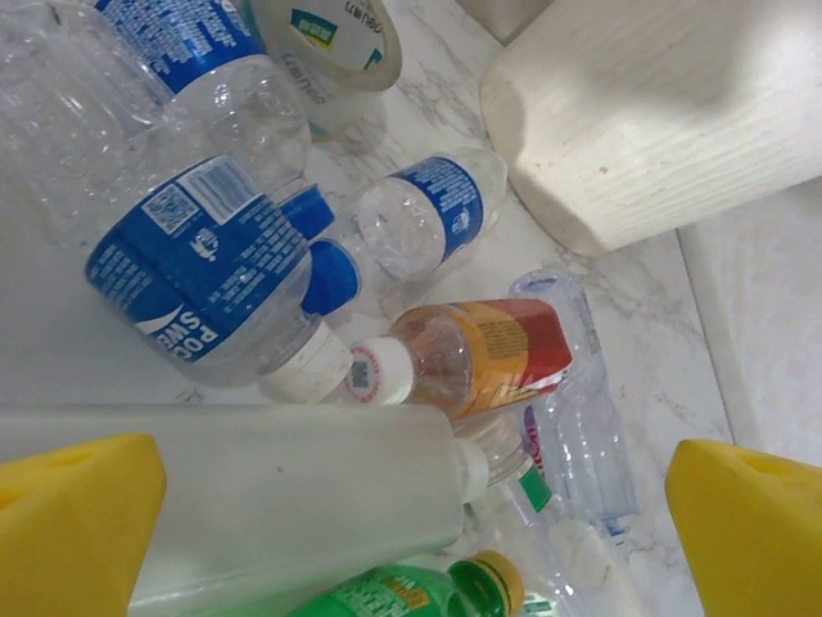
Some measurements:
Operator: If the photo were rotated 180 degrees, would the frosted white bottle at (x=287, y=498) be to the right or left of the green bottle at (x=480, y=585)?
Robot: right
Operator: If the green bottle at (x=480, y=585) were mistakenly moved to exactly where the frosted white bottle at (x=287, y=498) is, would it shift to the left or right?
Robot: left
